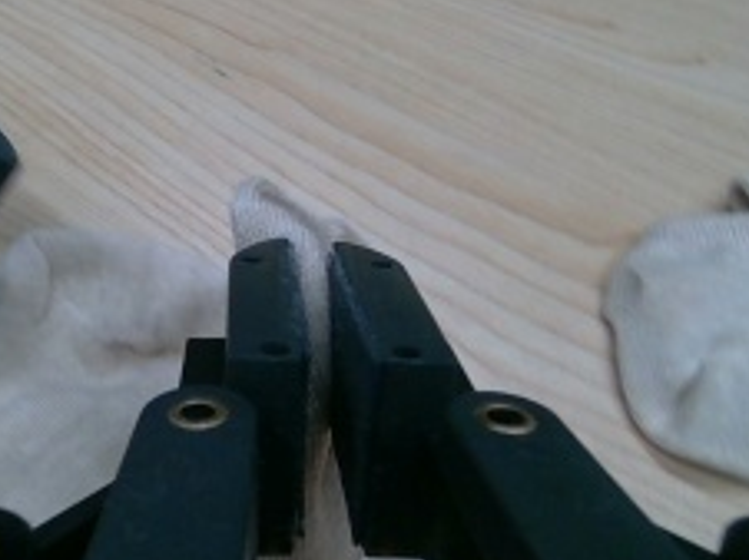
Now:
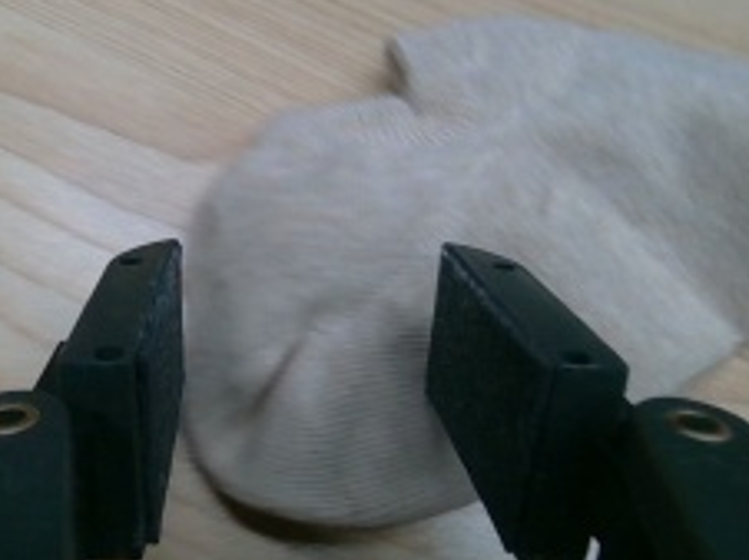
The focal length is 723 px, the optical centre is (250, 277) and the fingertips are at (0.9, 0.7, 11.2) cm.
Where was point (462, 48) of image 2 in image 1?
out of view
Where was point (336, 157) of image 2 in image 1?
[718, 249]
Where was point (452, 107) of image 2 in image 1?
out of view
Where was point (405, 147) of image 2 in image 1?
out of view
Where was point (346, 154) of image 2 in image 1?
[725, 247]
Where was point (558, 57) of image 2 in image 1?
out of view
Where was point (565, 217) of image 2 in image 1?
out of view
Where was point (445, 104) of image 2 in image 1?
out of view
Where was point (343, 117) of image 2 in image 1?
[718, 224]
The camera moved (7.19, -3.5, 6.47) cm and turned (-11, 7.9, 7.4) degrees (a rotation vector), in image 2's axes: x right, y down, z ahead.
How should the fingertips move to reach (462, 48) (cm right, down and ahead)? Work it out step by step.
Same point in image 1: out of view, so can't triangulate
Estimated depth ≈ 13.4 cm
Right of the camera = (x - centre x) × depth / focal length = (462 - 250) × 13.4 / 723 = 3.9 cm
Down from the camera = (y - centre y) × depth / focal length = (48 - 277) × 13.4 / 723 = -4.2 cm
Offset = (right, down, depth) - fingertips = (3.9, -4.2, 13.4) - (0.9, 0.7, 11.2) = (3.0, -4.9, 2.2) cm
Between the fingers? no
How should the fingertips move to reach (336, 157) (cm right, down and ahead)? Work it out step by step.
Same point in image 1: (718, 249)
Lens distortion: small
Corrected for the turn = (718, 249) rotated by (11, -7.9, -7.4) degrees = (584, 63)
Disparity in x = 584 - 336 = 248 px
Pixels from centre = 584 - 250 = 334 px
Depth = (focal length × move right - pixels from centre × move ahead) / disparity = (723 × 7.19 - 334 × 6.47) / 248 = (5198.37 - 2160.98) / 248 = 3037.39 / 248 = 12.2 cm
Right of the camera = (x - centre x) × depth / focal length = (336 - 250) × 12.2 / 723 = 1.5 cm
Down from the camera = (y - centre y) × depth / focal length = (157 - 277) × 12.2 / 723 = -2.0 cm
Offset = (right, down, depth) - fingertips = (1.5, -2.0, 12.2) - (0.9, 0.7, 11.2) = (0.6, -2.7, 1.0) cm
Between the fingers? no
